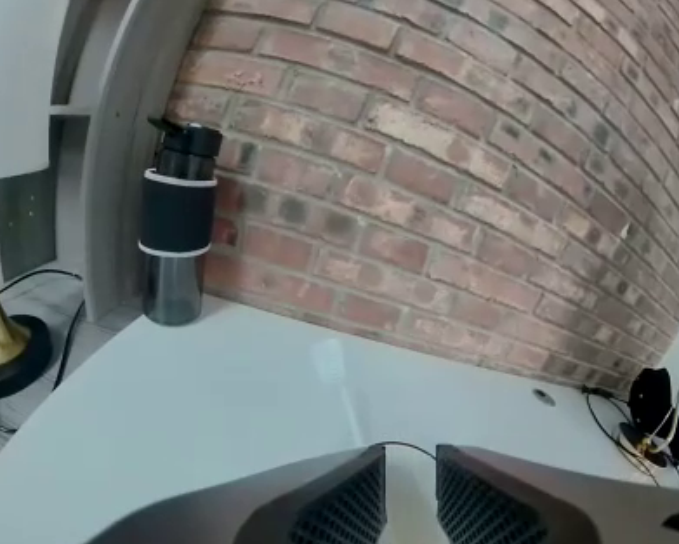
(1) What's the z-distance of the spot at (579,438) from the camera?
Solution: The camera is 285mm from the spot at (579,438).
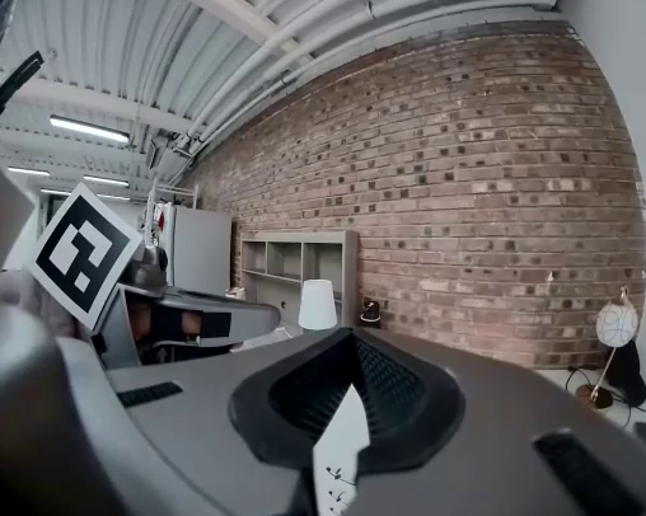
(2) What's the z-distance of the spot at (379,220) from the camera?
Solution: The camera is 871mm from the spot at (379,220).
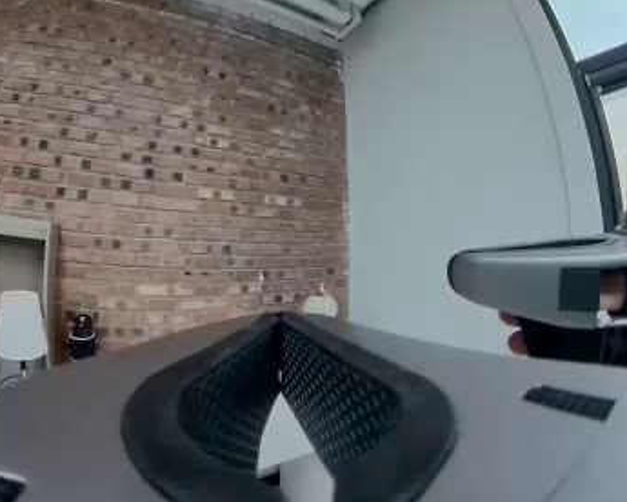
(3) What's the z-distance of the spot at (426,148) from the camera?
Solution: The camera is 1189mm from the spot at (426,148).
